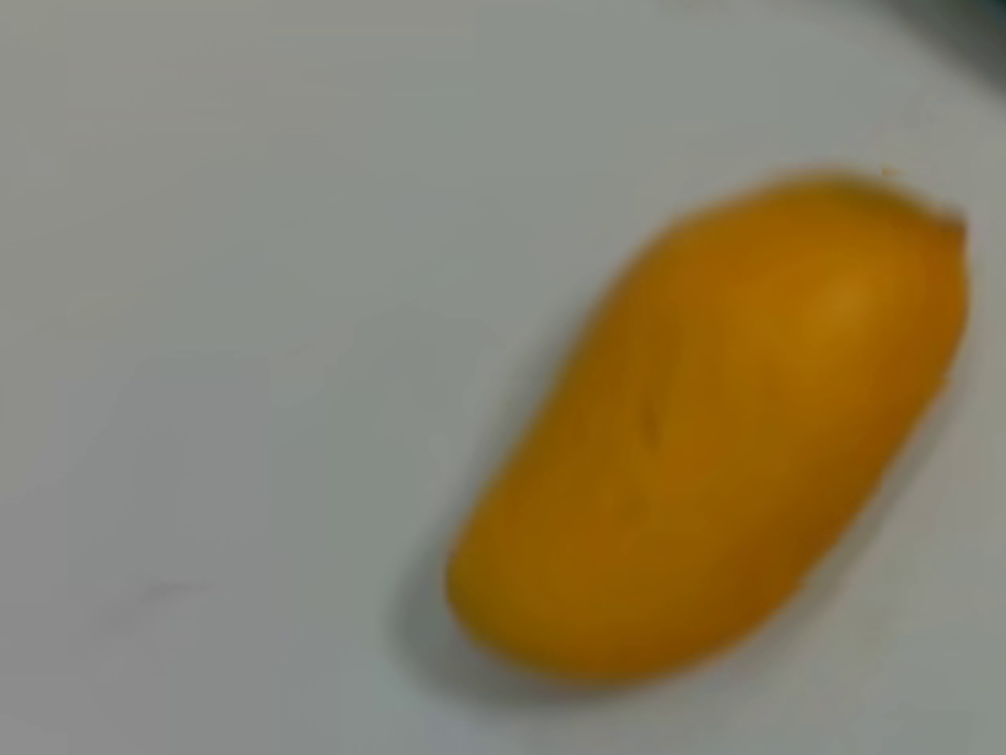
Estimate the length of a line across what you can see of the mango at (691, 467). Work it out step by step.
Real size ≈ 11.3 cm
Endpoints: (554, 677), (877, 184)
Apparent size = √((877 - 554)² + (677 - 184)²) = 589 px
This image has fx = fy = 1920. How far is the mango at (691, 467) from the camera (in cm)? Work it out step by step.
Distance from the camera = focal length · real size / apparent size = 1920 · 11.3 / 589 = 36.8 cm
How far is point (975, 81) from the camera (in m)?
0.41
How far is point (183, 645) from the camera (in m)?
0.43
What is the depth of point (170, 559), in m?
0.43
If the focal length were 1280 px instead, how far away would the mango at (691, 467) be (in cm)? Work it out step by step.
Distance from the camera = focal length · real size / apparent size = 1280 · 11.3 / 589 = 24.6 cm
